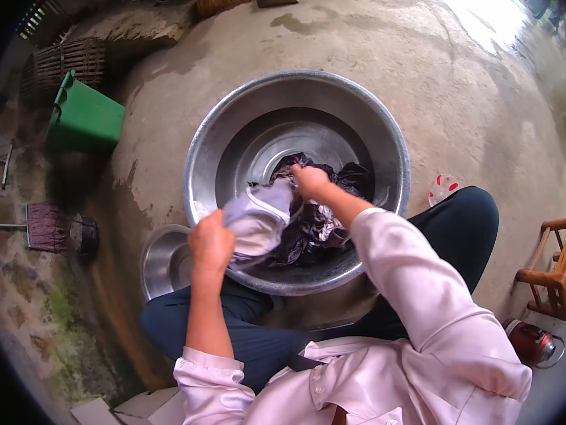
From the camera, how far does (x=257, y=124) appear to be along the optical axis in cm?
73.0

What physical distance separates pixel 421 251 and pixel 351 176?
0.440 meters

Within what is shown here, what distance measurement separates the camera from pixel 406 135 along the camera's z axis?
67.1 cm

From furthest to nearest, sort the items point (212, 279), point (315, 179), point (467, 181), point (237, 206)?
1. point (467, 181)
2. point (315, 179)
3. point (237, 206)
4. point (212, 279)

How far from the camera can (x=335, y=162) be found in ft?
2.319

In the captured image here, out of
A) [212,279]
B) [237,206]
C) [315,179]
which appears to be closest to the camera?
[212,279]

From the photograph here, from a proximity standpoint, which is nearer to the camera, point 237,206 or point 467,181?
point 237,206

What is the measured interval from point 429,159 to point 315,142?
432mm

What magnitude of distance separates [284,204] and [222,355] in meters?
0.356

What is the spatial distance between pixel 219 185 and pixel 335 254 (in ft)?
1.472

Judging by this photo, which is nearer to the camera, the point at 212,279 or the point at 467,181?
the point at 212,279

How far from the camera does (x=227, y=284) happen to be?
542mm

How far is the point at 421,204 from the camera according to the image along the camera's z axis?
651mm

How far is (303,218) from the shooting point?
2.018 feet

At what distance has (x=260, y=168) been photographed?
2.492 feet

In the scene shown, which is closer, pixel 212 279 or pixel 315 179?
pixel 212 279

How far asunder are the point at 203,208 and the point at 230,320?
35.7cm

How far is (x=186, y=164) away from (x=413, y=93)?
2.966ft

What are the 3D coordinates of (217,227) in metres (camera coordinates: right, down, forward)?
(-0.106, 0.024, 0.341)

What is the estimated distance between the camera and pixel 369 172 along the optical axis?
2.155ft

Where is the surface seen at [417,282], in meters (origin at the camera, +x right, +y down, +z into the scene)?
(0.162, 0.090, 0.220)

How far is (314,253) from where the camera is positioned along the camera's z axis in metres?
0.632

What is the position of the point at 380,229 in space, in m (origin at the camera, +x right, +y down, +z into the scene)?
(0.149, 0.027, 0.312)
